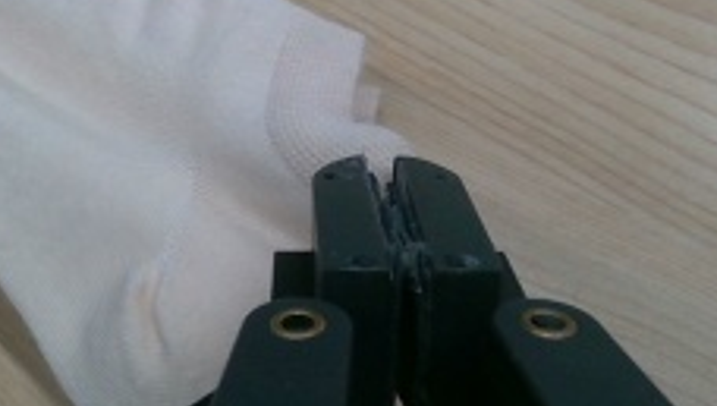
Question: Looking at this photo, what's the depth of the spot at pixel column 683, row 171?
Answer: I'd estimate 160 millimeters.

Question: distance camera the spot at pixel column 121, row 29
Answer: I'd say 157 millimeters.

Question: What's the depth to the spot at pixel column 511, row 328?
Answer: Estimated at 72 millimeters.

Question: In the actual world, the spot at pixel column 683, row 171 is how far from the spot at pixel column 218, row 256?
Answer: About 110 millimeters apart.

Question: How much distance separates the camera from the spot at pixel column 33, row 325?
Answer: It's about 124 millimeters away.

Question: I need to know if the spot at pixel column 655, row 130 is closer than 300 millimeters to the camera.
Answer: yep

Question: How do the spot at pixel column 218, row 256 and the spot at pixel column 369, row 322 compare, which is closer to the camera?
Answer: the spot at pixel column 369, row 322

